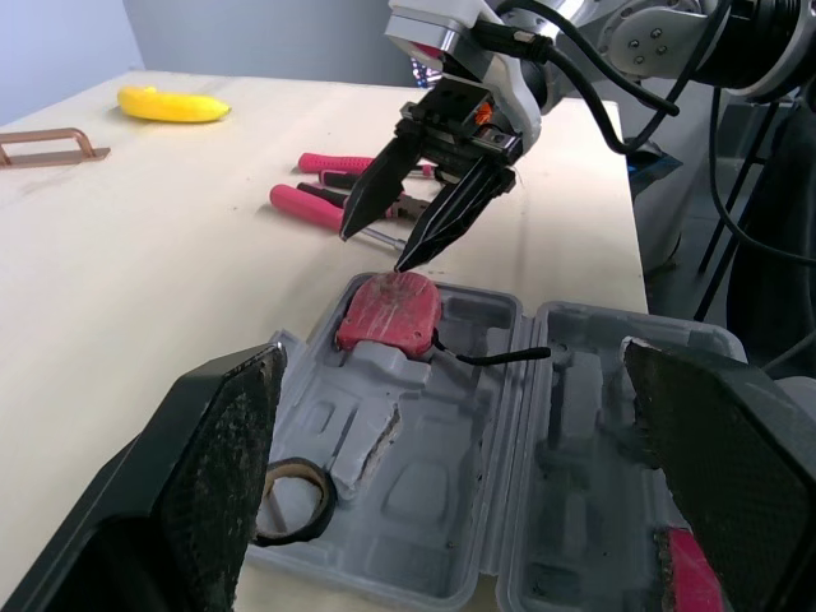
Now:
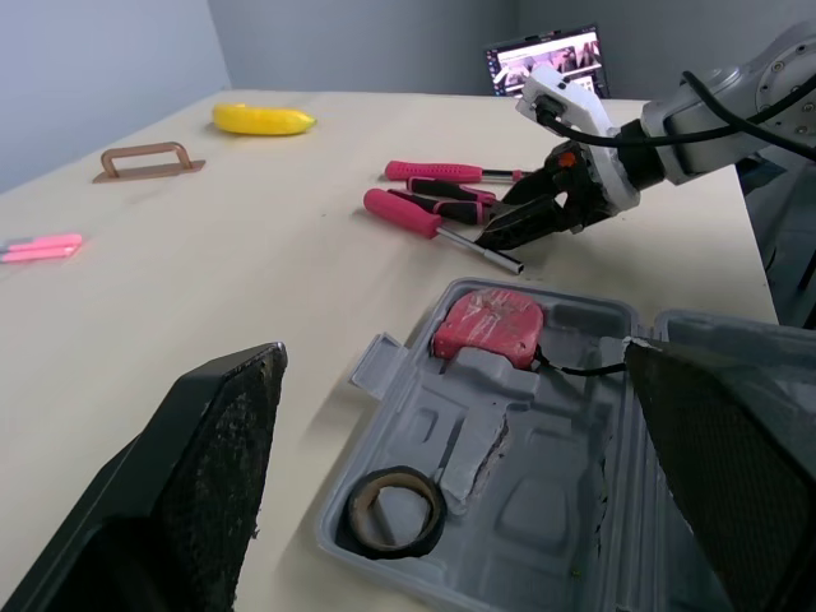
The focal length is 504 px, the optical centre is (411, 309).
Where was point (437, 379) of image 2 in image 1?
[336, 372]
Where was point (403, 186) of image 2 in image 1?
[316, 179]
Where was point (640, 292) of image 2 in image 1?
[530, 284]
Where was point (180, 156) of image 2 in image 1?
[81, 143]
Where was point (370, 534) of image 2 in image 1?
[263, 523]
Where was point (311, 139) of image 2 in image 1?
[225, 128]
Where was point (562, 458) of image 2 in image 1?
[446, 442]
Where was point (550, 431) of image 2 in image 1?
[437, 417]
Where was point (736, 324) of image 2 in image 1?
[607, 313]
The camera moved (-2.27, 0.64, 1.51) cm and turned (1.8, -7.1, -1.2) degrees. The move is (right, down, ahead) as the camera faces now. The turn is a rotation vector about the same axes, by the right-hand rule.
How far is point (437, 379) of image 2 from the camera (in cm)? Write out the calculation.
In image 1: (336, 372)
Lens distortion: small
Corrected for the turn = (336, 372) rotated by (-1.8, 7.1, 1.2) degrees = (397, 386)
Shift in x = 397 − 437 = -40 px
Pixels from centre = 397 − 411 = -14 px
Depth = (focal length × move right − pixels from centre × move ahead) ÷ shift = (504 × (-2.27) − (-14) × 1.51) ÷ (-40) = (-1144.08 − (-21.14)) ÷ (-40) = -1122.94 ÷ (-40) = 28.1 cm
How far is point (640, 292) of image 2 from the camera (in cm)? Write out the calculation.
In image 1: (530, 284)
Lens distortion: small
Corrected for the turn = (530, 284) rotated by (-1.8, 7.1, 1.2) degrees = (598, 302)
Shift in x = 598 − 640 = -42 px
Pixels from centre = 598 − 411 = 187 px
Depth = (focal length × move right − pixels from centre × move ahead) ÷ shift = (504 × (-2.27) − 187 × 1.51) ÷ (-42) = (-1144.08 − 282.37) ÷ (-42) = -1426.45 ÷ (-42) = 34.0 cm
